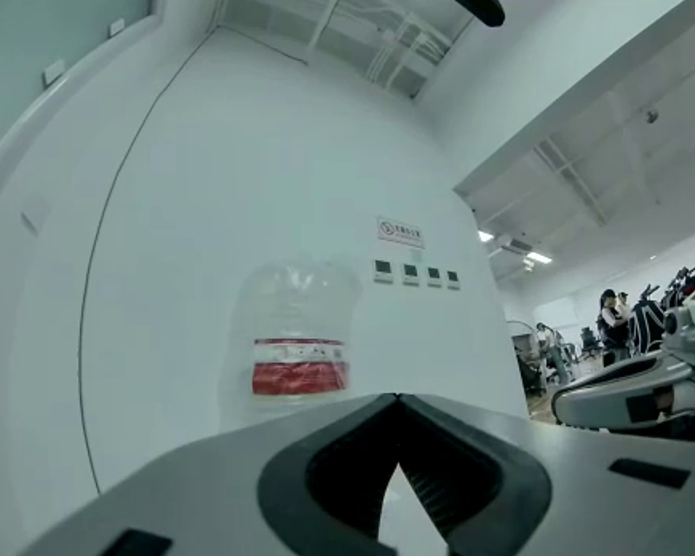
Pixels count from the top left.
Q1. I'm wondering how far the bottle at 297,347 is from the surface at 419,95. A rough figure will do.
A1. 2609 mm

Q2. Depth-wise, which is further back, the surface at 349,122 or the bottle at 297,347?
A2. the surface at 349,122

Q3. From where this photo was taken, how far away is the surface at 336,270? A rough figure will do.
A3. 567 mm

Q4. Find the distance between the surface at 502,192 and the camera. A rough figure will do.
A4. 3483 mm

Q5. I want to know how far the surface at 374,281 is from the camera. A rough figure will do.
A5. 929 mm

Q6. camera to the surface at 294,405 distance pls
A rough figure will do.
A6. 415 mm

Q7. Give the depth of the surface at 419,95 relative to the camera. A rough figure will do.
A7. 1984 mm

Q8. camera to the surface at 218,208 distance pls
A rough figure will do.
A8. 774 mm

